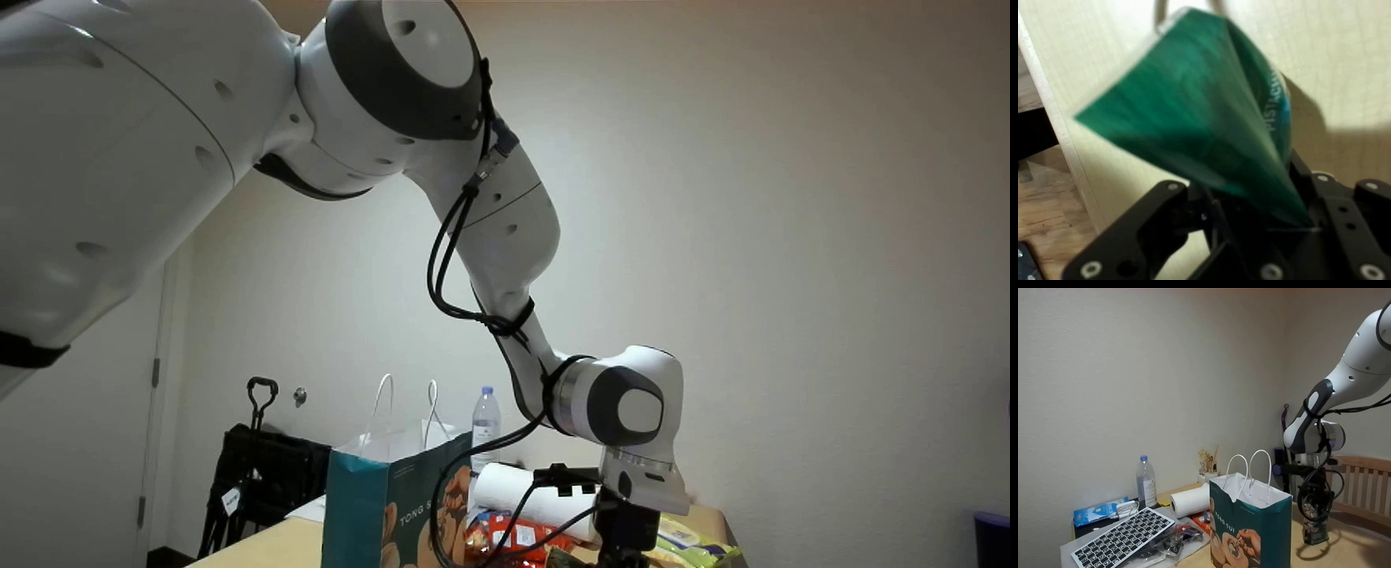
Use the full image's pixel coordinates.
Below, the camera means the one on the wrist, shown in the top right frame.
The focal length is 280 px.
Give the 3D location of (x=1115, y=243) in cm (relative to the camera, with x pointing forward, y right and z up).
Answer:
(8.8, -2.7, -3.2)

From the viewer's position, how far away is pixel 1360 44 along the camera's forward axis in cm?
20.5

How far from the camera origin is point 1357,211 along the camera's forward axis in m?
0.10

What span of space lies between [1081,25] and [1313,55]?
0.638 feet

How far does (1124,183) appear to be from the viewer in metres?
0.28

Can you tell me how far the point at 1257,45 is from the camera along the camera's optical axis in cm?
22.0

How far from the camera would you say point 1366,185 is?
0.396 feet

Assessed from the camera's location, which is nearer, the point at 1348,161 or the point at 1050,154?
the point at 1348,161

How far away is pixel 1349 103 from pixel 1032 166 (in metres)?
1.39

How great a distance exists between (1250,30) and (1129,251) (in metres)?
0.19

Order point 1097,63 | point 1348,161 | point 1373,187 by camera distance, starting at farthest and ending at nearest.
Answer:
point 1097,63 > point 1348,161 > point 1373,187

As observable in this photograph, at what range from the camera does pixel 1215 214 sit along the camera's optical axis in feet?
0.32

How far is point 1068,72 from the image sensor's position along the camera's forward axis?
0.857ft

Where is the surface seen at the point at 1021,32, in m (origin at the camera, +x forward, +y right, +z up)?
(0.261, -0.168, 0.099)

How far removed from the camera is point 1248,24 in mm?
217

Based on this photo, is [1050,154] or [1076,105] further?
[1050,154]

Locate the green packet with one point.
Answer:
[1193, 97]

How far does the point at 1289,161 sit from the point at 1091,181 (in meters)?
0.22
